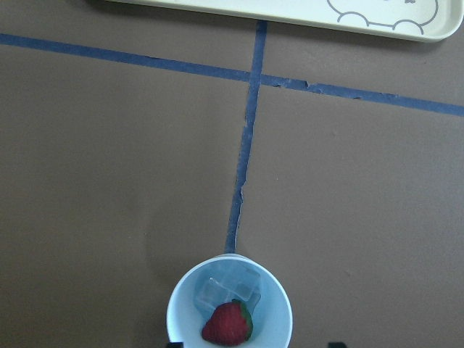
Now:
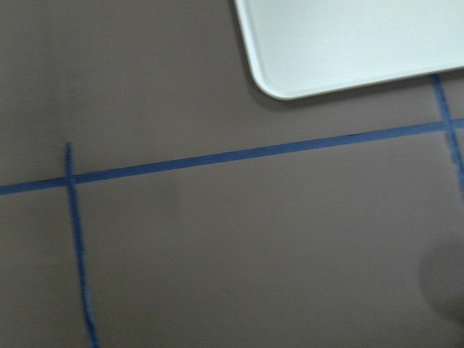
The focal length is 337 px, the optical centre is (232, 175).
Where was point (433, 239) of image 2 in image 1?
[192, 191]
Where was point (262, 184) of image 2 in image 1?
[33, 77]
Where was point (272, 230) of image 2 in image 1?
[23, 127]
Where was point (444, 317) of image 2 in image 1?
[172, 276]
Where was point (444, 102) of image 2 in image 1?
[259, 54]
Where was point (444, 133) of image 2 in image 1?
[247, 85]
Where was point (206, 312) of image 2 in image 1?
out of view
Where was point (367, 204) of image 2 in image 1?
[137, 133]
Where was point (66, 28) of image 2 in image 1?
out of view
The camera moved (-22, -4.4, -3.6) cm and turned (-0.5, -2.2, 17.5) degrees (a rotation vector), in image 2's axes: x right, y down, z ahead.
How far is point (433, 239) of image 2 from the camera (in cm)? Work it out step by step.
Match in image 1: (192, 191)
Lens distortion: small
With the camera's turn undone = (192, 191) rotated by (0.5, 2.2, -17.5) degrees = (211, 197)
Parallax in x = 211 − 433 = -222 px
Pixels from centre = 211 − 232 = -21 px
Depth = (focal length × move right − pixels from centre × move ahead) ÷ parallax = (337 × (-22) − (-21) × (-3.6)) ÷ (-222) = (-7414 − 75.6) ÷ (-222) = -7489.6 ÷ (-222) = 33.7 cm
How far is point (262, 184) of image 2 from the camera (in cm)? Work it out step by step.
Match in image 1: (33, 77)
Lens distortion: small
With the camera's turn undone = (33, 77) rotated by (0.5, 2.2, -17.5) degrees = (30, 137)
Parallax in x = 30 − 262 = -232 px
Pixels from centre = 30 − 232 = -202 px
Depth = (focal length × move right − pixels from centre × move ahead) ÷ parallax = (337 × (-22) − (-202) × (-3.6)) ÷ (-232) = (-7414 − 727.2) ÷ (-232) = -8141.2 ÷ (-232) = 35.1 cm
